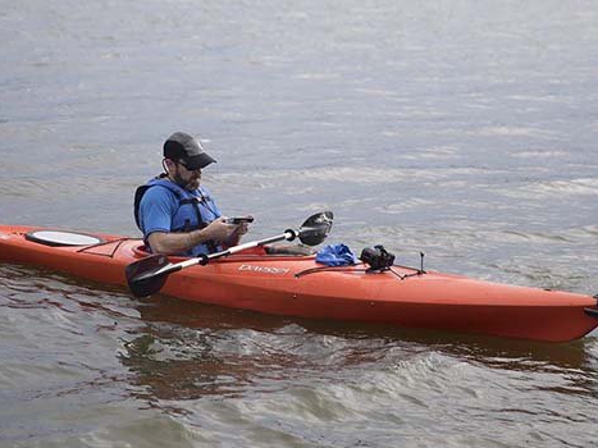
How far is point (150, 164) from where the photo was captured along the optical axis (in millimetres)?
27736

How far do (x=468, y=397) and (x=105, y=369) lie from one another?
2381 mm

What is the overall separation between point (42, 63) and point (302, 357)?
27602 mm

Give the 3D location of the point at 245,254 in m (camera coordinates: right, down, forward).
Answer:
(-0.40, 0.22, 16.64)

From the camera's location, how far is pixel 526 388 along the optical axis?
13.4m

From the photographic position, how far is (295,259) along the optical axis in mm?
15884

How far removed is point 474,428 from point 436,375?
4.63ft

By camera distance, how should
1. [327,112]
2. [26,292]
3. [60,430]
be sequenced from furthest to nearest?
[327,112]
[26,292]
[60,430]

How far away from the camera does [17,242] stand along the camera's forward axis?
59.9 ft

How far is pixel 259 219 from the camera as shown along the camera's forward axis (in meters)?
22.6

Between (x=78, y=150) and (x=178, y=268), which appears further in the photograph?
(x=78, y=150)

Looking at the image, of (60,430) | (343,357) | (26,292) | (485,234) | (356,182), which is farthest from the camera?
(356,182)

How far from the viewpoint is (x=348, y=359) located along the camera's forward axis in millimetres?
14357

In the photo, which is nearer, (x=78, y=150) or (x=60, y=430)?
(x=60, y=430)

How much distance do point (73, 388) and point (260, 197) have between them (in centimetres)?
1132

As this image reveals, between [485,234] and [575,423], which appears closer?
[575,423]

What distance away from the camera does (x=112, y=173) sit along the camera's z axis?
26.6 meters

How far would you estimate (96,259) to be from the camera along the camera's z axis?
56.5 feet

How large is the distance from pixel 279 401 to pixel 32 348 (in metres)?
2.46

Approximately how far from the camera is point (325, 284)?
15.2 m

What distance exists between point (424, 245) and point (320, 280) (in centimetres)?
571

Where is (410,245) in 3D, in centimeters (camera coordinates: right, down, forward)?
(103, 20, 2087)

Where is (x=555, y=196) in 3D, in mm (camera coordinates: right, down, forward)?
(2828, -304, 24804)
